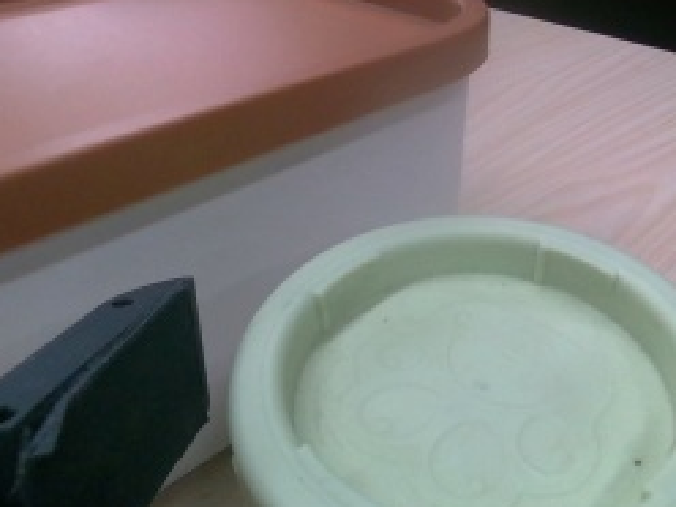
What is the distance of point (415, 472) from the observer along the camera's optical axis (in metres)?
0.086

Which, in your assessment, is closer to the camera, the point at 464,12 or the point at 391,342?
the point at 391,342

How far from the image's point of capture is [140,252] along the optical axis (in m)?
0.124

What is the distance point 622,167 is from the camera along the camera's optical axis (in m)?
0.283

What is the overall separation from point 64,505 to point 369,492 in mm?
39

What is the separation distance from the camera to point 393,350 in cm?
10.7

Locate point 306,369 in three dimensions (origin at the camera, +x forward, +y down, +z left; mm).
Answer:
(104, 20, 5)

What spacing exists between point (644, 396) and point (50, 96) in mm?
145

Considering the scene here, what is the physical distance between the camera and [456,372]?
0.101m

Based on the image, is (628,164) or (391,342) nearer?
(391,342)

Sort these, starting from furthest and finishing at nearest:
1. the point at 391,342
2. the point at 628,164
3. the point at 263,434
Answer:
the point at 628,164 → the point at 391,342 → the point at 263,434

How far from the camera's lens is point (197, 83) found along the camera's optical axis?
0.491ft

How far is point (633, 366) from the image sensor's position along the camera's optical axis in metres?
0.096

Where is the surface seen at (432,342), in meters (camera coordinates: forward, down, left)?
(0.107, 0.016, -0.017)

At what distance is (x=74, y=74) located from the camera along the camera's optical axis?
163 mm

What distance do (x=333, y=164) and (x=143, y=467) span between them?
0.283 feet

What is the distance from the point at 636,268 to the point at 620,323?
0.035 feet

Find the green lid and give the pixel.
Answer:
(489, 393)
